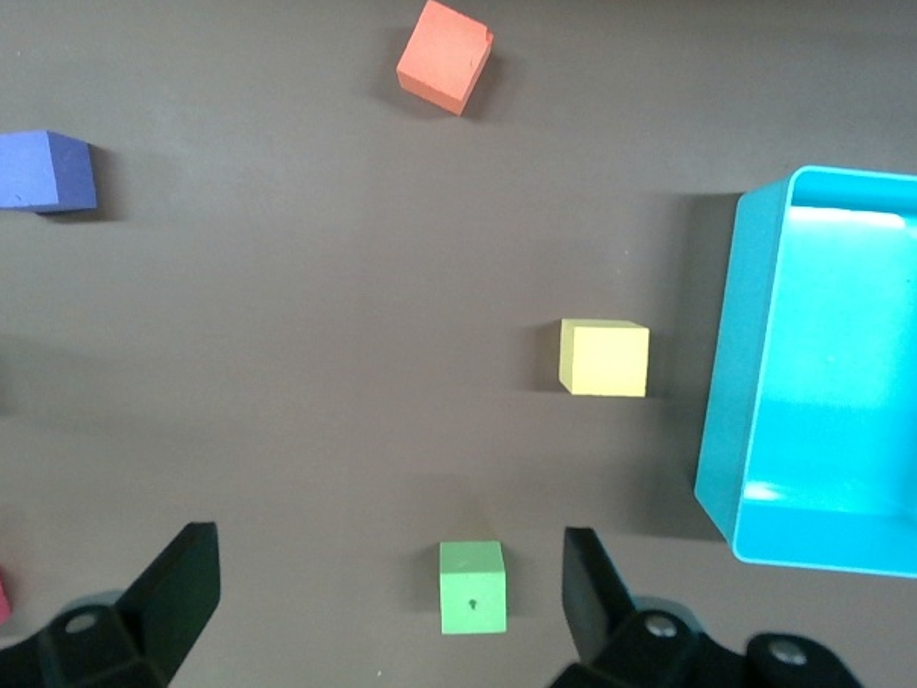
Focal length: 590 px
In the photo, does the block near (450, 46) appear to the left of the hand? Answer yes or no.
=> No.
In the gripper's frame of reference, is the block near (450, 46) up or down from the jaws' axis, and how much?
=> Up: 0.247 meters.
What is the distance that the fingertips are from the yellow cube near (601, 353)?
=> About 0.367 meters.
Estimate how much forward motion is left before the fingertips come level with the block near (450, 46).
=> About 0.338 meters.
